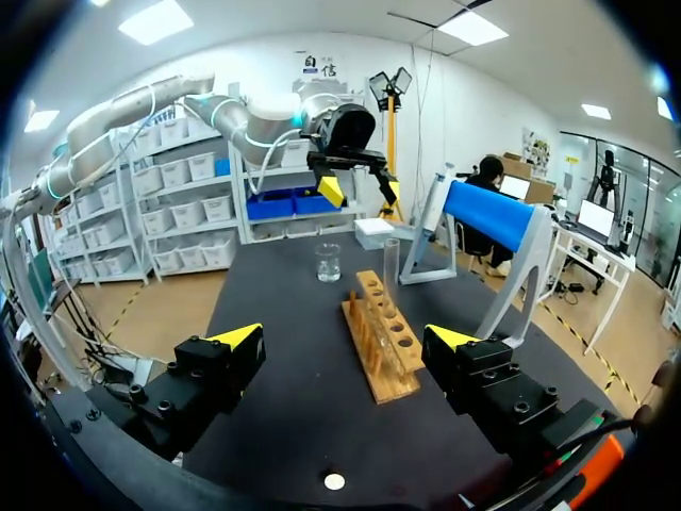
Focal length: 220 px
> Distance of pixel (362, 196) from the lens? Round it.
Around 96 in.
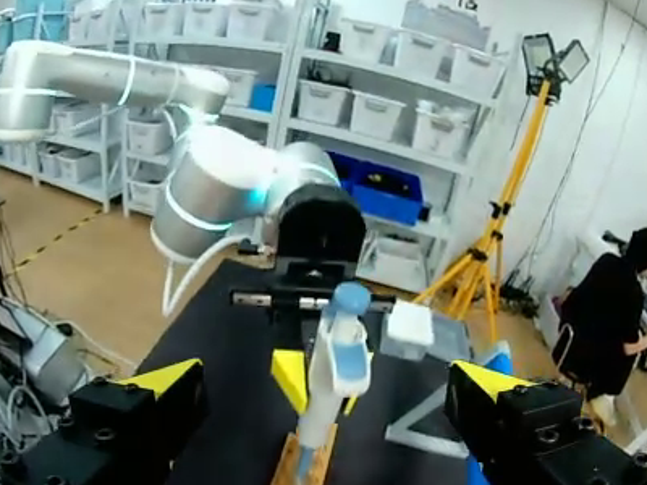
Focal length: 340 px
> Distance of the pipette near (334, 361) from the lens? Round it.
Around 6 in.
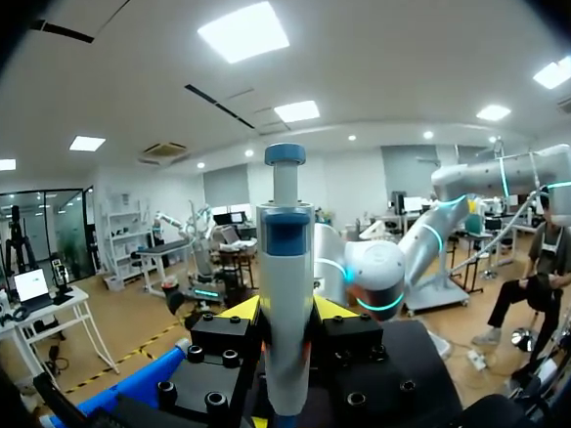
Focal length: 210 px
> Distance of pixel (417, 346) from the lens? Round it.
Around 18 in.
